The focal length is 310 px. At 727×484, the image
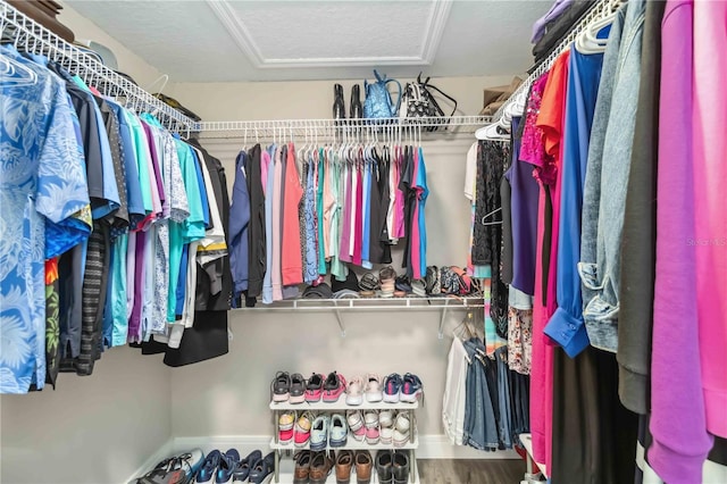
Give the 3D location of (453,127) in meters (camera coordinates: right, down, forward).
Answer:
(0.59, -0.75, 2.02)

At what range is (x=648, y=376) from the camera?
1.59 ft

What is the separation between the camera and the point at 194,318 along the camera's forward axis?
151 cm

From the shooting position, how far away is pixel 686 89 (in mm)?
467

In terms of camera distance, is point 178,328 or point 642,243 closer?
point 642,243

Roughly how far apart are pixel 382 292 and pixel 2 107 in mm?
1596

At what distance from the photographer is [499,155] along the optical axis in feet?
4.91

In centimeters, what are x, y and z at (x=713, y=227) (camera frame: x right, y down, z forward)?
(51, -2, 45)

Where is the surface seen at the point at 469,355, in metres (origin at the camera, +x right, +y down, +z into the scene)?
(0.60, 0.64, 1.74)

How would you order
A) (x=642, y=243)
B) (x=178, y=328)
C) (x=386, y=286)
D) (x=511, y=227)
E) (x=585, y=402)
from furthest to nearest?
1. (x=386, y=286)
2. (x=178, y=328)
3. (x=511, y=227)
4. (x=585, y=402)
5. (x=642, y=243)

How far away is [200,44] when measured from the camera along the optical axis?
1702 millimetres

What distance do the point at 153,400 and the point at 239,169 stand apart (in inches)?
60.4

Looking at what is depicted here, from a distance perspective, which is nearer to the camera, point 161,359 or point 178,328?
point 178,328

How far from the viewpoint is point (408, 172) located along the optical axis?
5.51 ft

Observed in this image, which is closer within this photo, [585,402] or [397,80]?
[585,402]

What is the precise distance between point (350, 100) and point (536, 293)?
1686 mm

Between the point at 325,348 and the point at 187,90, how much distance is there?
1.98 m

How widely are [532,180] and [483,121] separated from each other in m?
1.01

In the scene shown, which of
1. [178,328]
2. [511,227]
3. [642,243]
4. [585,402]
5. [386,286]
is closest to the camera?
[642,243]

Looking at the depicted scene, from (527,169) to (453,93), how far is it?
1.26 m

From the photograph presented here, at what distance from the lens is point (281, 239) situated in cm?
161

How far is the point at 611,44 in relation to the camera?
0.65 metres

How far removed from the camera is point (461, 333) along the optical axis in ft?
6.63
